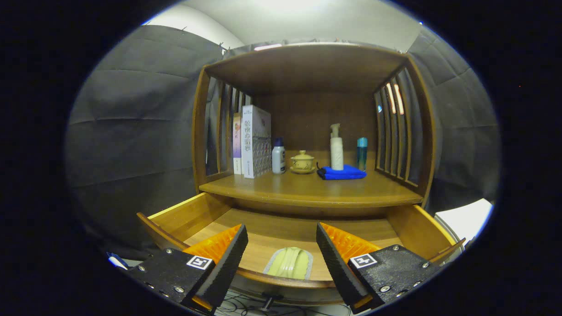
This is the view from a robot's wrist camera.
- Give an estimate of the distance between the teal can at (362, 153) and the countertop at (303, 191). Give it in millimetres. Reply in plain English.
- About 268mm, straight-line.
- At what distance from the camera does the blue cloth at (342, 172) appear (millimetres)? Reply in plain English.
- Roughly 393mm from the viewpoint.
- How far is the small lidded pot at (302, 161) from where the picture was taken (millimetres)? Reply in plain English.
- 458mm.
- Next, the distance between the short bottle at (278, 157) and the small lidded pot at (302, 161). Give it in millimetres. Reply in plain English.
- Around 75mm.
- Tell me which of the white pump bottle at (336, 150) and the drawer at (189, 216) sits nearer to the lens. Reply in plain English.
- I'd say the drawer.
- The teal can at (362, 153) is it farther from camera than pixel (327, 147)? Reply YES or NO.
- NO
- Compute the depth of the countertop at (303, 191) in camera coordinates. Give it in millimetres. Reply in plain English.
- Around 309mm.
